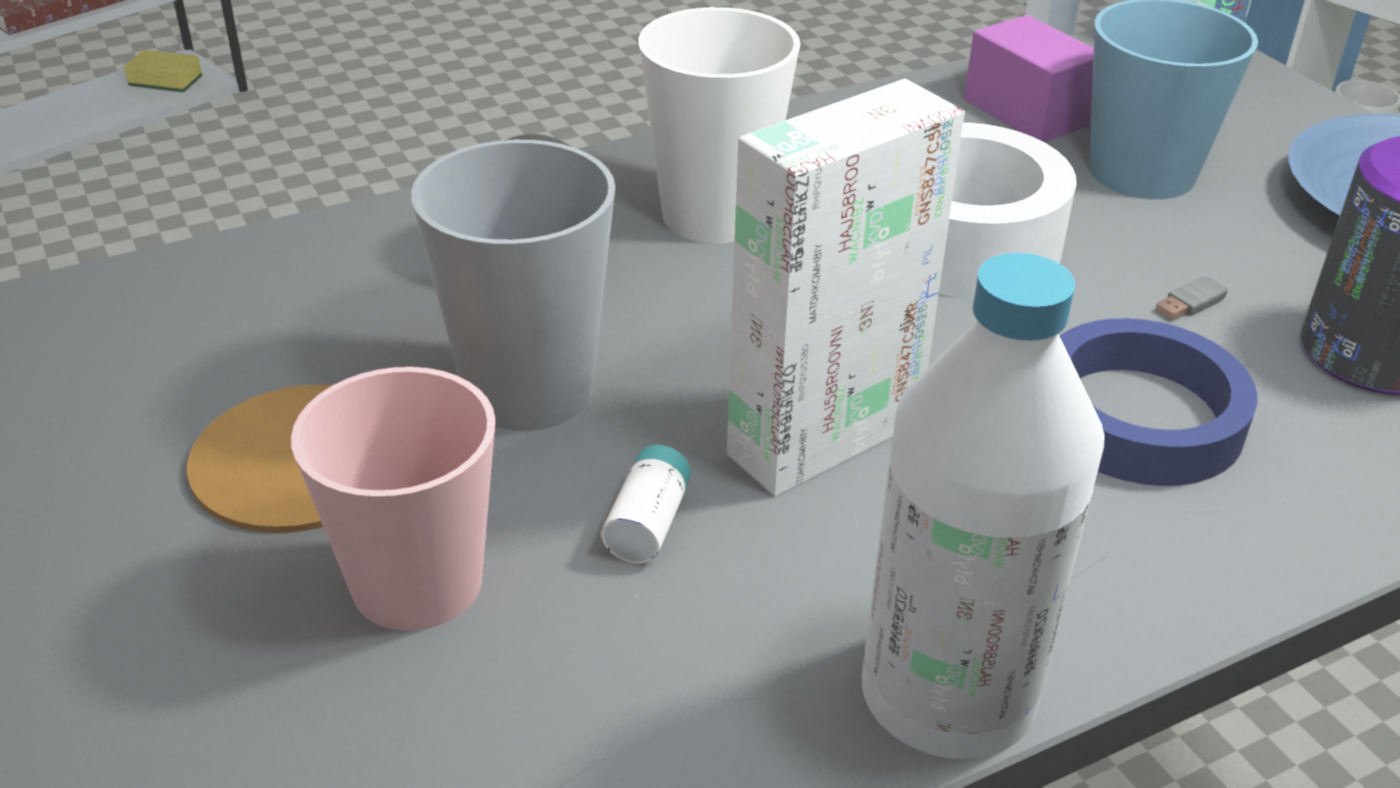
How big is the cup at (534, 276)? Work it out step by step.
Actual size ≈ 13.5 cm
Edge pixels: (499, 141), (572, 416)
Size in pixels = √((572 − 499)² + (416 − 141)²) = 285 px
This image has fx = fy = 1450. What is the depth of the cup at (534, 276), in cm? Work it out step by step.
Distance = focal length × actual size ÷ size in pixels = 1450 × 13.5 ÷ 285 = 68.7 cm
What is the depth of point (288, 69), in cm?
261.1
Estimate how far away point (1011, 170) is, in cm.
82.9
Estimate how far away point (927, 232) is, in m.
0.624
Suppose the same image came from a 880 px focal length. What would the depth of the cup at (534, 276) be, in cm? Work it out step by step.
Distance = focal length × actual size ÷ size in pixels = 880 × 13.5 ÷ 285 = 41.7 cm
